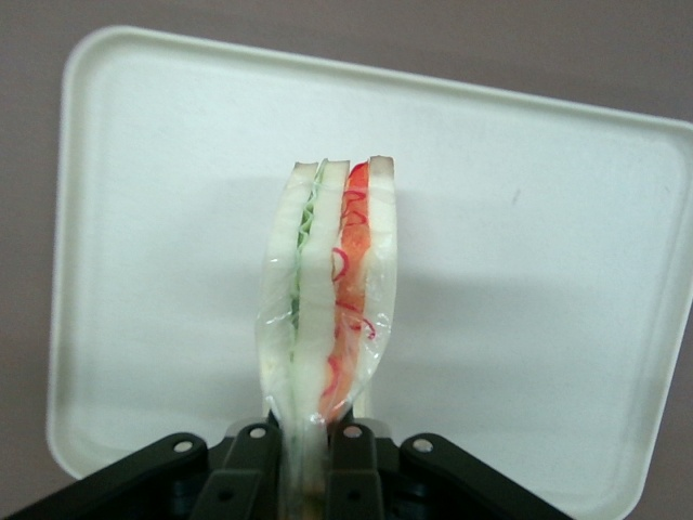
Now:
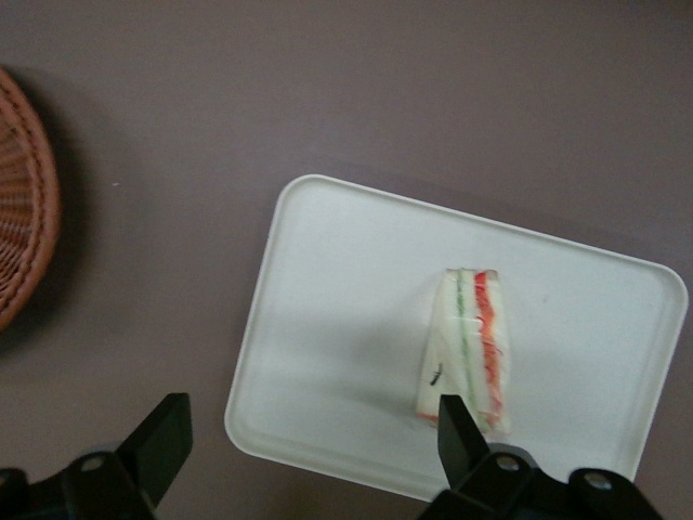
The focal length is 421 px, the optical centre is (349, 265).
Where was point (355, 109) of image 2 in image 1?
out of view
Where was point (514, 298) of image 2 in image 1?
[469, 200]
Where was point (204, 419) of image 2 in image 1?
[20, 443]
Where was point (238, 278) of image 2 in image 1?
[33, 219]
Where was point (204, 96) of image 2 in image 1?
out of view
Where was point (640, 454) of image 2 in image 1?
[661, 402]
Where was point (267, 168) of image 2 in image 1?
[44, 26]
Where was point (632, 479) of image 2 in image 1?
[652, 437]
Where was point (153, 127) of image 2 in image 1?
out of view
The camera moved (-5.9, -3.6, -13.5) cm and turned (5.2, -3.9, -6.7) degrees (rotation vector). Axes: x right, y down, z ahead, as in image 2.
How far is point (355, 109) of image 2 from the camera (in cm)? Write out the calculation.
Match in image 1: out of view, so can't triangulate
Estimated depth ≈ 37.9 cm
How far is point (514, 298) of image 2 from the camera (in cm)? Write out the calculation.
Match in image 1: (469, 200)
Lens distortion: small
Without the rotation = (469, 200) rotated by (-5.2, 3.9, 6.7) degrees = (504, 254)
Shift in y = 254 − 298 = -44 px
Pixels from centre = 254 − 265 = -11 px
Depth = (focal length × move down − pixels from centre × move ahead) / shift = (421 × (-3.6) − (-11) × (-13.5)) / (-44) = (-1515.6 − 148.5) / (-44) = -1664.1 / (-44) = 37.8 cm
